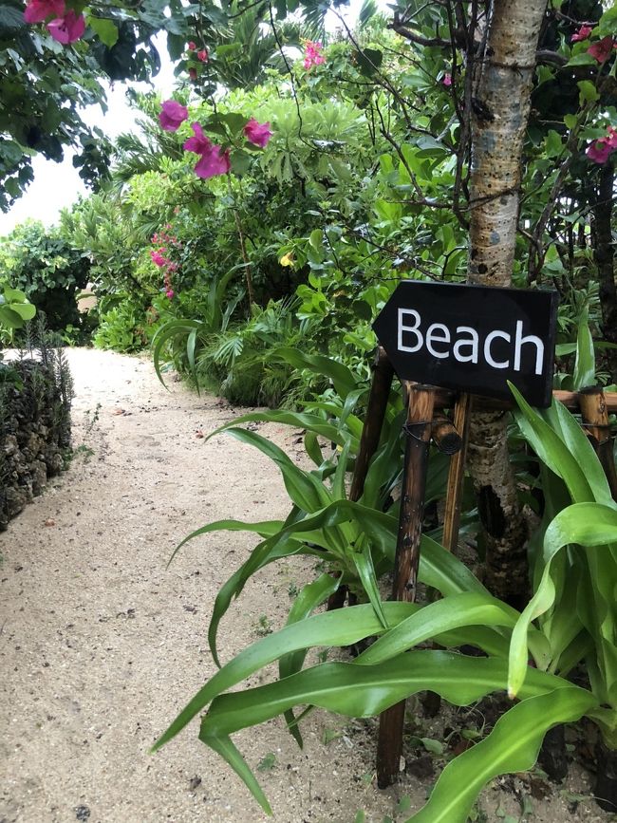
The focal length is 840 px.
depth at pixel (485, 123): 147.4 centimeters.
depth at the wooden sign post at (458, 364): 148.7 centimeters.
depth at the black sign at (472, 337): 145.4 centimeters.
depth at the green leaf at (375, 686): 134.0 centimeters.
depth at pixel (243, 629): 207.7 centimeters.
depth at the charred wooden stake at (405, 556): 147.5 centimeters.
